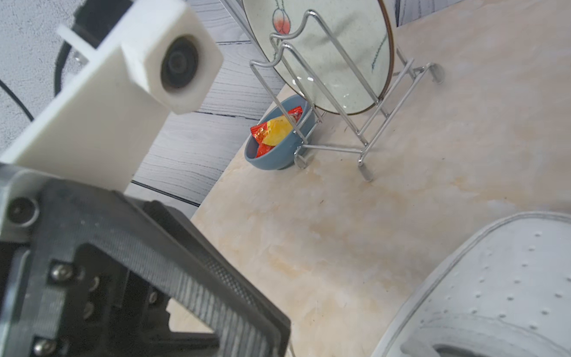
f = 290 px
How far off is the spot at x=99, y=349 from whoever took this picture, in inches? Roughly 3.0 inches from the viewpoint.
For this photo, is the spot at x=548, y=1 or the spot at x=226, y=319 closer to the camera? The spot at x=226, y=319 is in front.
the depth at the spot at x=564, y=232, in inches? The depth is 5.0 inches.
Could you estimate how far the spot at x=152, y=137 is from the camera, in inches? Maybe 4.4 inches.
